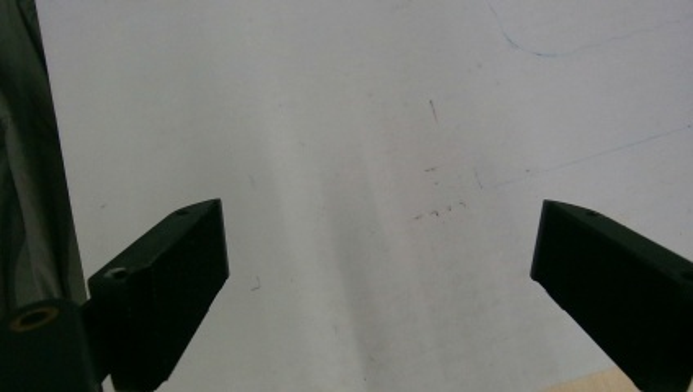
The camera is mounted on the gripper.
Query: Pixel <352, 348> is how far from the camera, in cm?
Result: 20.5 cm
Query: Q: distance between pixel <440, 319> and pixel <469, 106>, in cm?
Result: 13.4 cm
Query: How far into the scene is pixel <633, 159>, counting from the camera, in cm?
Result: 22.3 cm
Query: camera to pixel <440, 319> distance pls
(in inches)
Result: 8.2 in
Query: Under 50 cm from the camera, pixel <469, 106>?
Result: yes
